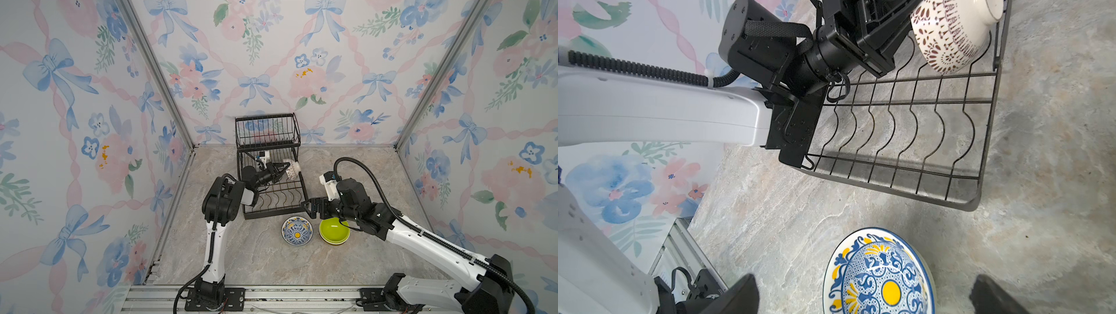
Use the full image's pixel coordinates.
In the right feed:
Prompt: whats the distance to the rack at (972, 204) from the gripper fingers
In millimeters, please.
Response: 218

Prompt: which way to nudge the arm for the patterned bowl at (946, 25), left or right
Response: right

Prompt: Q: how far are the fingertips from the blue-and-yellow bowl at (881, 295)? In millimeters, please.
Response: 194

